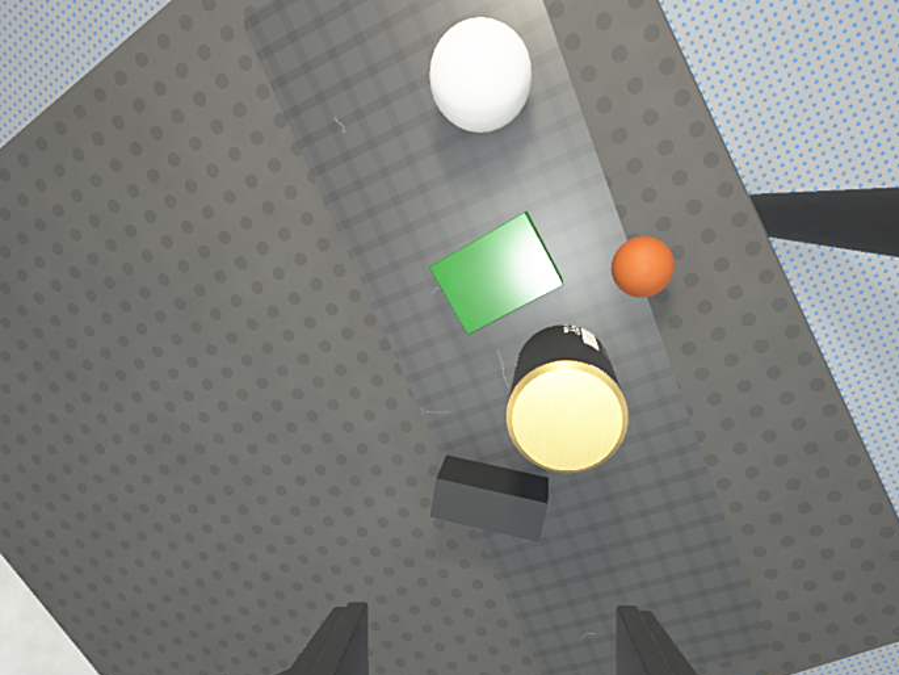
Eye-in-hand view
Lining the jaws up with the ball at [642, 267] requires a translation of 10.2 cm right and 12.4 cm up.
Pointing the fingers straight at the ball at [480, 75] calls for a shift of 0.6 cm left and 23.4 cm up.
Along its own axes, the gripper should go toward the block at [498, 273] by 0.5 cm right and 12.2 cm up.
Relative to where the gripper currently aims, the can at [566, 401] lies 4.5 cm right and 3.8 cm up.
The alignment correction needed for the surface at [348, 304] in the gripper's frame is 11.7 cm left and 10.4 cm up.
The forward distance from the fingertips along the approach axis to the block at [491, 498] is 29.1 cm.
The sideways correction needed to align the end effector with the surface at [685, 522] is 16.4 cm right.
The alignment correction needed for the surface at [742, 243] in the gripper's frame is 18.2 cm right and 14.5 cm up.
